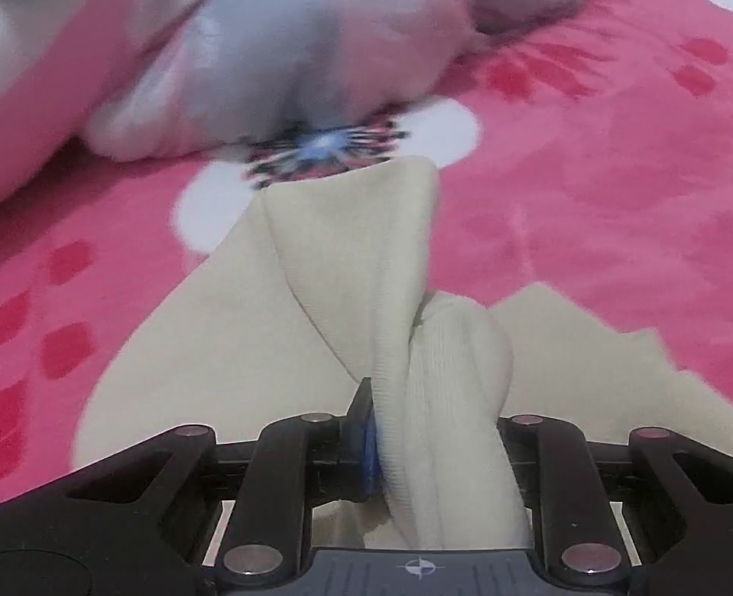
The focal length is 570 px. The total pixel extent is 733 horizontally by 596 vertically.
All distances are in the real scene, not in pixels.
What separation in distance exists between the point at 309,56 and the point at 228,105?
0.074 metres

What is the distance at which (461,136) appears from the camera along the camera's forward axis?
1.356ft

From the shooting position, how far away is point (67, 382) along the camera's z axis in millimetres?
333

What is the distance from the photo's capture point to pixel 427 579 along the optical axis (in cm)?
6.3

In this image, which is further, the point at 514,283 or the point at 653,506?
the point at 514,283

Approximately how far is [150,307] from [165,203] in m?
0.104

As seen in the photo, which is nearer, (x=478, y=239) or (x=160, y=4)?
(x=478, y=239)

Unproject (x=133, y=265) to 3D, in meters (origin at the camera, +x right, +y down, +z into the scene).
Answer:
(-0.170, -0.021, 0.392)

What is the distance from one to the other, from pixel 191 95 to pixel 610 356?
13.90 inches

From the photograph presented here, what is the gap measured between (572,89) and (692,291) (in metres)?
0.233

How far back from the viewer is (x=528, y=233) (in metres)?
0.336

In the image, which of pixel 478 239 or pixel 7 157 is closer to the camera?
pixel 478 239

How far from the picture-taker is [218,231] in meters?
0.397

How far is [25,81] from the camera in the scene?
0.357 metres

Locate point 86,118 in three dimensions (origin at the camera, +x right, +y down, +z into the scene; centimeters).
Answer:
(-24.2, -14.6, 43.0)

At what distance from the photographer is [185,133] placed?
43.5 cm

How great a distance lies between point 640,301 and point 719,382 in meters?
0.065

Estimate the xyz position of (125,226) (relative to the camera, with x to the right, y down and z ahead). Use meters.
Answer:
(-0.191, -0.053, 0.422)

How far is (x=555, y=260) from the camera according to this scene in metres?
0.317

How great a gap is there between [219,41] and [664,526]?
0.425 meters

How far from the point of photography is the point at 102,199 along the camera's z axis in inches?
17.70

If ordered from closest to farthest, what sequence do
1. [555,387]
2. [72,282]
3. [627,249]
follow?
[555,387]
[627,249]
[72,282]

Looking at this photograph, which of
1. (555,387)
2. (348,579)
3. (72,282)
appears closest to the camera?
(348,579)
